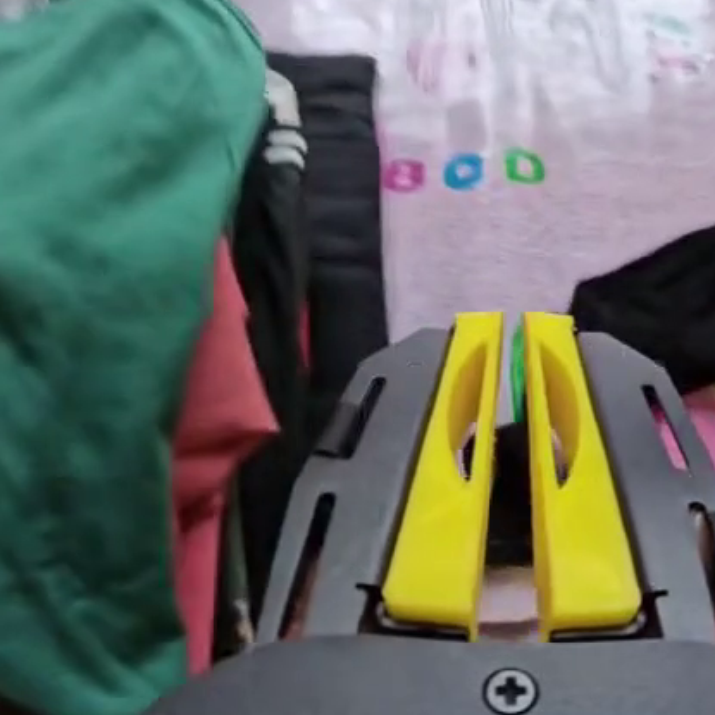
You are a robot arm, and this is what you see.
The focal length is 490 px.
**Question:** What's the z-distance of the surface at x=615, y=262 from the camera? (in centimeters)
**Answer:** 33.8 cm

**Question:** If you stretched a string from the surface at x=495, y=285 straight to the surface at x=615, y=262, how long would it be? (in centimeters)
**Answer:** 10.1 cm

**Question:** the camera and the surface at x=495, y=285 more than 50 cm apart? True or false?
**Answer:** false

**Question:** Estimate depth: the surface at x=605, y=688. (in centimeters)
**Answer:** 4.3 cm

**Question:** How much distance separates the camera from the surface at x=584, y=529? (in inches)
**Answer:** 2.6 in

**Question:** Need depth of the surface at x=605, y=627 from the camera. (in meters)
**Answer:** 0.057 m

